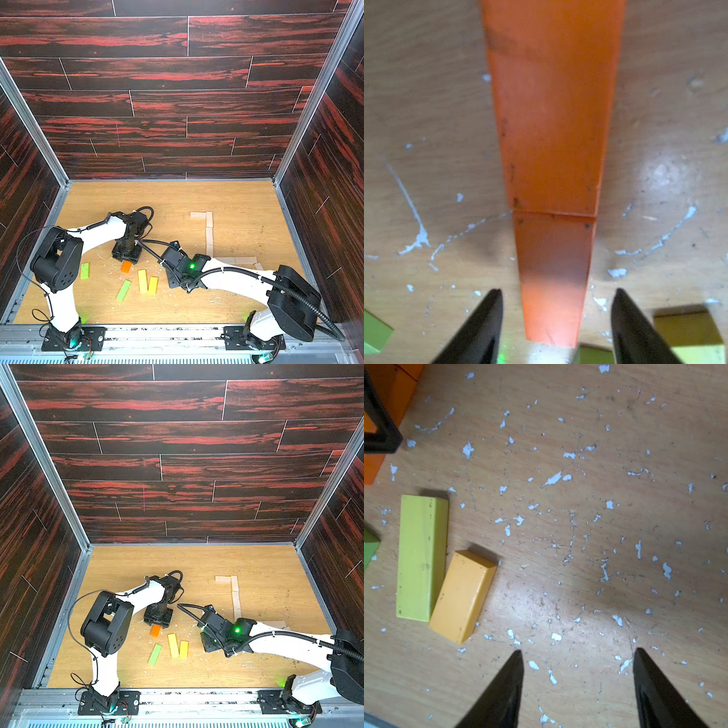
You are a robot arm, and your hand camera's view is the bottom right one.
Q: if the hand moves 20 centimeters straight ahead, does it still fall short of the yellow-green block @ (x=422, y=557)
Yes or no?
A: No.
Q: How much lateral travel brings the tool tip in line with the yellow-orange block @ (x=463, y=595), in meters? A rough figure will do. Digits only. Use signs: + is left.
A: 0.08
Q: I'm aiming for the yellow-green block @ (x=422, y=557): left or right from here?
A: left
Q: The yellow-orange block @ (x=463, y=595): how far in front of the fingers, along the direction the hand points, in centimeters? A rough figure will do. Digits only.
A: 6
